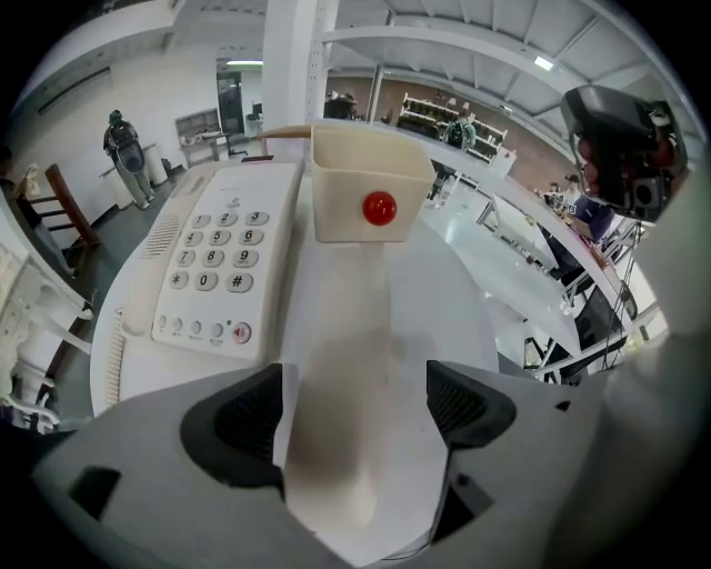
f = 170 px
### Camera distance of the keypad located at (x=218, y=271)? Give it in inches. Round it.
~4 in.

### i need the depth for pixel (x=407, y=246)
Give it in inches. Round it.
~8 in.

### Report the depth value at pixel (x=398, y=261). Give it in inches. Round it.
~8 in.

### What's the range from the camera to pixel (x=231, y=330)? Give it in inches. Round it.
~4 in.

### Judge whether pixel (x=220, y=329) lies more than 8 in away from the camera. Write 1 for yes and 0 for no.
0

### Nearer to camera: pixel (x=396, y=381), or pixel (x=246, y=358)?
Pixel (x=246, y=358).

